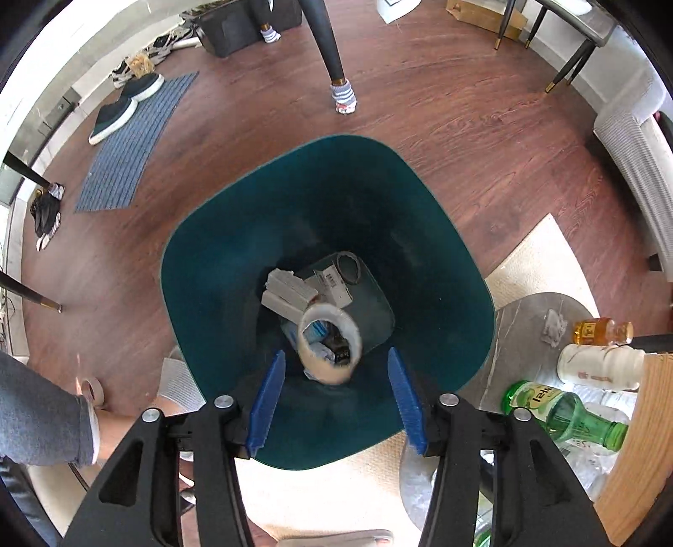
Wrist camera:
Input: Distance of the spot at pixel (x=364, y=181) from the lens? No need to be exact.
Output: Approx. 237 mm.
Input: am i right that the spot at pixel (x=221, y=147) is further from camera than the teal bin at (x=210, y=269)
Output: Yes.
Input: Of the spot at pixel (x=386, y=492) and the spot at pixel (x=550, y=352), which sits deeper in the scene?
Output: The spot at pixel (x=386, y=492).
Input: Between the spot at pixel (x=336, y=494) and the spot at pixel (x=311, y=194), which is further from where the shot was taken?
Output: The spot at pixel (x=336, y=494).
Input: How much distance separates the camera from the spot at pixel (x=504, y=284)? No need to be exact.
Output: Approx. 445 mm.
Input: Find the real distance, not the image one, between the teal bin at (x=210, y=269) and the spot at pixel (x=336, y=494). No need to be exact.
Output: Approx. 479 mm.
